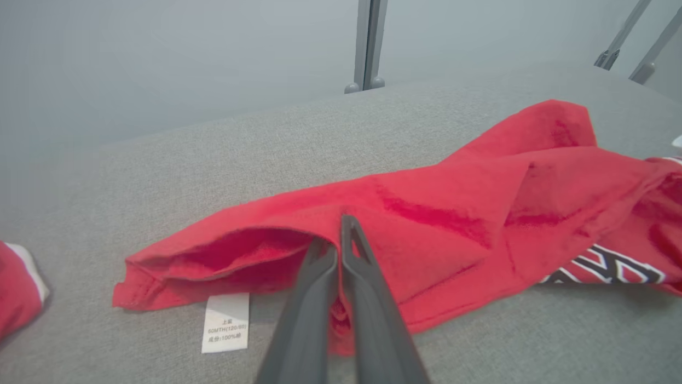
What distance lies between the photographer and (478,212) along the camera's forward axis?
156 mm

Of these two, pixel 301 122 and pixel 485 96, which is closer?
pixel 301 122

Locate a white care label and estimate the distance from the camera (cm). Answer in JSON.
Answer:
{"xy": [226, 322], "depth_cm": 15.5}

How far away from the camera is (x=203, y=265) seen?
15.6cm

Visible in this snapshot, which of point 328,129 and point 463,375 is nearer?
point 463,375

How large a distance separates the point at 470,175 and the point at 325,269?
0.412 ft

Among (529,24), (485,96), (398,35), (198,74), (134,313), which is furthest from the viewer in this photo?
(529,24)

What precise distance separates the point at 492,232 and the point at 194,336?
18.5 centimetres

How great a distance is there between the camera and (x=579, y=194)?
0.579ft

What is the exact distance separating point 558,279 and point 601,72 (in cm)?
53.7

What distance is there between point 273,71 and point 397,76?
0.325m

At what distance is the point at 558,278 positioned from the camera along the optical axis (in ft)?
0.521

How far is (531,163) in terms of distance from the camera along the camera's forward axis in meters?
0.168

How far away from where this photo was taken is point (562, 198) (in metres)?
0.175

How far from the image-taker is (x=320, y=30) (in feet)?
1.838

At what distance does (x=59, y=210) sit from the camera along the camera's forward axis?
225 mm

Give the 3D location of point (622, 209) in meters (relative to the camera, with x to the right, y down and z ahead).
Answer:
(0.189, 0.011, 0.169)

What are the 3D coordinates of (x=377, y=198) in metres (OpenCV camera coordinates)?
(0.023, 0.004, 0.167)
